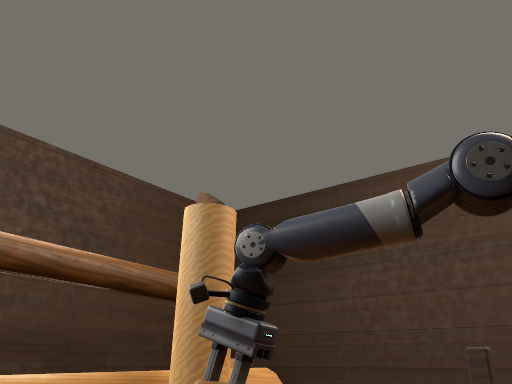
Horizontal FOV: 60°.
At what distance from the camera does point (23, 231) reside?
108.12 inches

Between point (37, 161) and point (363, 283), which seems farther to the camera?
point (363, 283)

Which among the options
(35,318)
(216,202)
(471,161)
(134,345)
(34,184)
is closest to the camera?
(471,161)

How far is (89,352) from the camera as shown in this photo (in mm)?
2919

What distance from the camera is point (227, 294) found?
0.650m

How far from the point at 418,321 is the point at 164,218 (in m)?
2.083

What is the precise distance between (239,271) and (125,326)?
2813mm

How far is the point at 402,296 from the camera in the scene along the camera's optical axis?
308.0 centimetres

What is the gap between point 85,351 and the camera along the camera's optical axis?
2898 millimetres

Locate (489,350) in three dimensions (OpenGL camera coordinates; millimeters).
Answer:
(662, -450, -1265)

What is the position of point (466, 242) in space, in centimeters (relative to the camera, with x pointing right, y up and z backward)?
(138.3, -33.2, -293.0)

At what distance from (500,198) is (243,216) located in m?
3.667

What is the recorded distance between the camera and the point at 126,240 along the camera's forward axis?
334.7 centimetres

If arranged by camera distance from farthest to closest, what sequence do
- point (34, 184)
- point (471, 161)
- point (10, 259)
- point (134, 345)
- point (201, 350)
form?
point (134, 345) → point (34, 184) → point (10, 259) → point (201, 350) → point (471, 161)

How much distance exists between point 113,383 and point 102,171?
8.121 feet

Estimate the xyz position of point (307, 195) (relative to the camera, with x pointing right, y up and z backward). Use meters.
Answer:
(0.441, -0.030, -3.820)

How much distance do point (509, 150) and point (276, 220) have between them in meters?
3.395

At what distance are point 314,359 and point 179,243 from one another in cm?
142.8

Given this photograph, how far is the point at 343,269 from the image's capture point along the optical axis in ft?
11.190

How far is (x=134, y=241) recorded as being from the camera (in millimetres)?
3404

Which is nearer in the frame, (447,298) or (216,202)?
(216,202)

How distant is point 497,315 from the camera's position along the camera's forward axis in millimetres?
2700

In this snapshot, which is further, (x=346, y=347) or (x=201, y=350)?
(x=346, y=347)
